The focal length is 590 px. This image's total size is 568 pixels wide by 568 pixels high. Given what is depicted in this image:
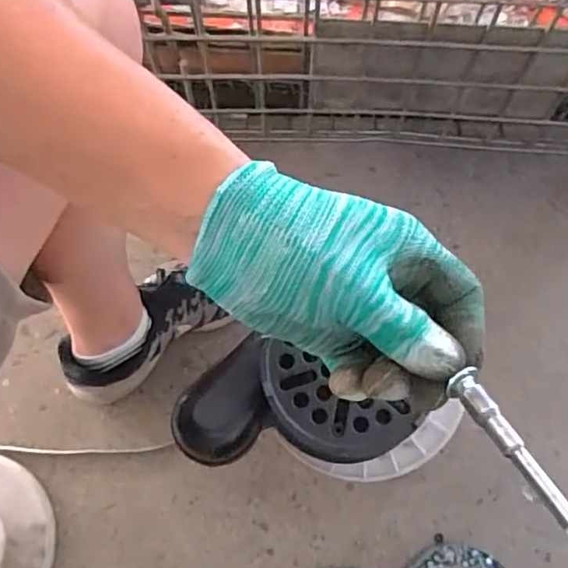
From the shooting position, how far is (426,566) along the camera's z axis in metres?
0.663

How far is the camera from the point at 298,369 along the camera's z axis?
1.457 ft

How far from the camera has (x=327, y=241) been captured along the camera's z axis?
25.4cm

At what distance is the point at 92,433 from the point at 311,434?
0.402 meters

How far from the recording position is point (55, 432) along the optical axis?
0.727m

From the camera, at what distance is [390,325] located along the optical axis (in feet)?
0.859

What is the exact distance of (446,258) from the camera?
0.283 metres

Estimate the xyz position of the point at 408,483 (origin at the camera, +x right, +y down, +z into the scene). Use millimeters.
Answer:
(150, 242, 690)

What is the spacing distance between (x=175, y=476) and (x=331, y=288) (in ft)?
1.757

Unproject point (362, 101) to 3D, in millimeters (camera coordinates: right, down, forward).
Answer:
(82, -185, 610)

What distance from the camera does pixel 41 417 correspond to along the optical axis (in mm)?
734

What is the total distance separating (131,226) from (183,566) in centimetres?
54.2

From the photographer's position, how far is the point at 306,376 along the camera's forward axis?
1.450ft

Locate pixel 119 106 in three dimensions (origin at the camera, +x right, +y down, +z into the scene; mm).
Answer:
(-71, -76, 260)

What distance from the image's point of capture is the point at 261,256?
256mm

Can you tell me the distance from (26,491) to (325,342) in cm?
55.2
